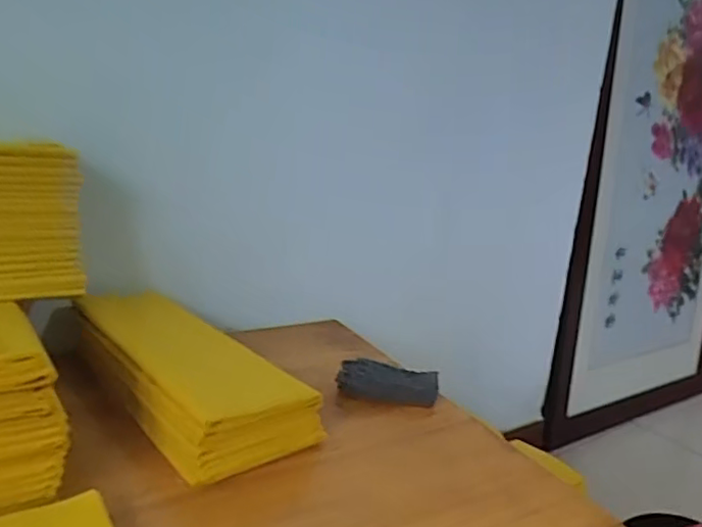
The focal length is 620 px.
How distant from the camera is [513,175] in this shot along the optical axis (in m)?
1.10

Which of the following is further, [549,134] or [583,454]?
[583,454]

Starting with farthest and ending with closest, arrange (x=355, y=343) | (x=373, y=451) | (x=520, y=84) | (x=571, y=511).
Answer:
(x=520, y=84) → (x=355, y=343) → (x=373, y=451) → (x=571, y=511)

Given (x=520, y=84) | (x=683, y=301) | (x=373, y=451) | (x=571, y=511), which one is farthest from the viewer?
(x=683, y=301)

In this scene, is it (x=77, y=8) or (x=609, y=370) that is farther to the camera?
(x=609, y=370)

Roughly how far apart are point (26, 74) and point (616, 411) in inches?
59.08

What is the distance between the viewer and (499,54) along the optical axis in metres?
0.75

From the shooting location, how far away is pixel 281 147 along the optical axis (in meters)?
0.68

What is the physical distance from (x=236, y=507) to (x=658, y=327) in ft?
4.83

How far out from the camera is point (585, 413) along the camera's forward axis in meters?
1.51

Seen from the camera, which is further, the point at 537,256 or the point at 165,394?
the point at 537,256

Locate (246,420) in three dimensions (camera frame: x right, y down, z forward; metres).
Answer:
(-0.086, 0.129, 0.506)

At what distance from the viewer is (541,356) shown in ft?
4.52

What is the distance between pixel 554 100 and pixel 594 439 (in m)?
0.92

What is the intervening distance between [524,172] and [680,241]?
726 millimetres

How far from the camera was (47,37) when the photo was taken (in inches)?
23.78

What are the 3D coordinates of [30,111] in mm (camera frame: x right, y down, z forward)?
(-356, -168, 684)

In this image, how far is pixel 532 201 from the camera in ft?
3.92

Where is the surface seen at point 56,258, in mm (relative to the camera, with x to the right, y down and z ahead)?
(-273, -4, 571)

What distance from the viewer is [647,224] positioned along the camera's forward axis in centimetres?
149.5

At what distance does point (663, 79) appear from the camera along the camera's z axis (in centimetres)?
145.7

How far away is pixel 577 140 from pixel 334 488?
912mm

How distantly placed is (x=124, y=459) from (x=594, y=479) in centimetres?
133.4
